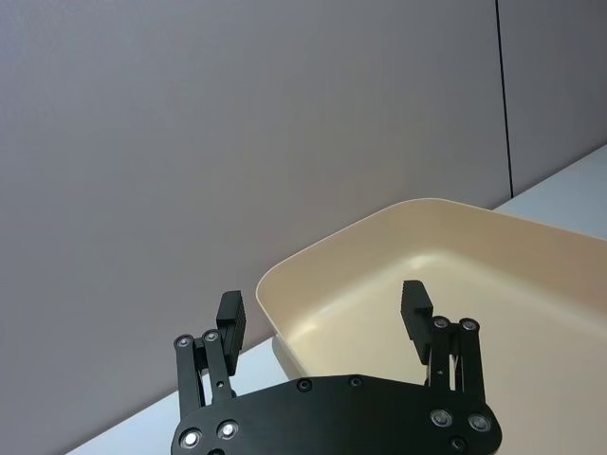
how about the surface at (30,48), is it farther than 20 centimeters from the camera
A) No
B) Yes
B) Yes
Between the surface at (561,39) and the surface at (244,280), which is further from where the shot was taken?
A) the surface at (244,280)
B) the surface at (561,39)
B) the surface at (561,39)
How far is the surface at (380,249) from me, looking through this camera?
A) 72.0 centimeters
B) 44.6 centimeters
B) 44.6 centimeters
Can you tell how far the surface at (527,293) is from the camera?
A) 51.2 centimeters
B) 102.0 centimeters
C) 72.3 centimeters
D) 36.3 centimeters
D) 36.3 centimeters
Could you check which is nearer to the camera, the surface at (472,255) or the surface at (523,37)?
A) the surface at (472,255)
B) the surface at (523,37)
A) the surface at (472,255)
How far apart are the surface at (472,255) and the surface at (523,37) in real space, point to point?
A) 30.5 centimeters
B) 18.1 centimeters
A) 30.5 centimeters
